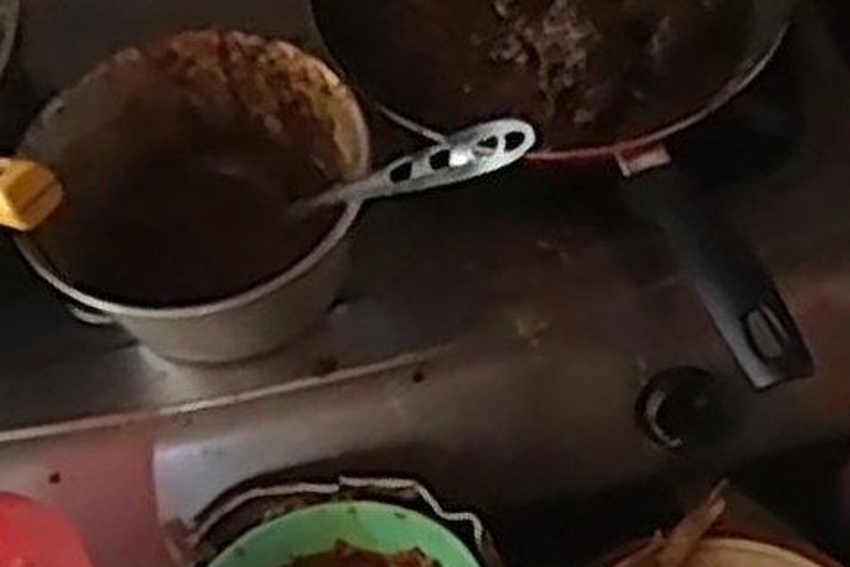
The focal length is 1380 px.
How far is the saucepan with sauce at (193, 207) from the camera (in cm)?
69.8
